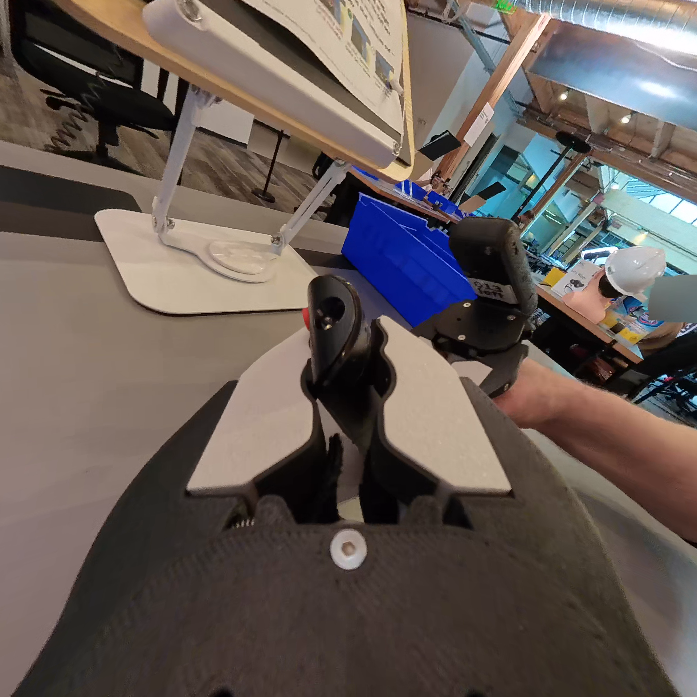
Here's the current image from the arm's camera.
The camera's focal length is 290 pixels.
Query: Please report the distance between the lens and the point at (638,56). (Unit: m) Just the number.
Result: 2.92
Query: At what distance from the camera does the point at (219,140) appear, in m? Just the number.
Result: 3.91
Query: which is deeper the point at (630,371) or the point at (208,468)
Result: point at (630,371)
Query: Q: distance between the point at (664,359) and the point at (638,56), in m? Just the number.
Result: 3.42
Query: What is the true 3D distance from the point at (692,194) to the point at (76,62), in m? Just the number.
Result: 7.80
Query: So how far away from us is the point at (692,194) in this picture, in m? Just the number.
Result: 4.76
Query: What's the range from the camera to the point at (76,62), in m? Just the number.
Result: 1.58
